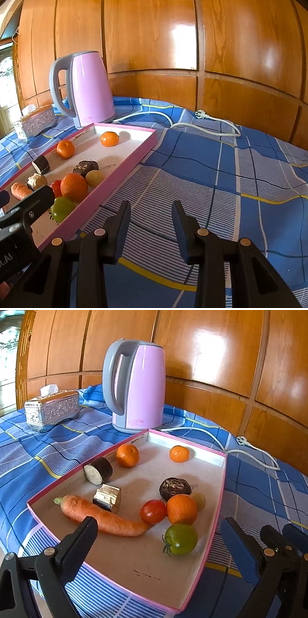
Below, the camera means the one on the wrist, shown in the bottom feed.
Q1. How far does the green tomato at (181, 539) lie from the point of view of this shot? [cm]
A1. Its depth is about 13.6 centimeters.

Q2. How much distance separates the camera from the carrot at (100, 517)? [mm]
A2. I'd say 147 millimeters.

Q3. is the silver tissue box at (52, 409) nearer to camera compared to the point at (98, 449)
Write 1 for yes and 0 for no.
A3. 0

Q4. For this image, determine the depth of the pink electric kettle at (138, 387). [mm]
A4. It's about 348 millimeters away.

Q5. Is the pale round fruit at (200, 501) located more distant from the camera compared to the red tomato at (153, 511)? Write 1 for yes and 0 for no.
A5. 1

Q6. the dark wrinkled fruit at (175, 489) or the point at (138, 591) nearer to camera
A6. It's the point at (138, 591).

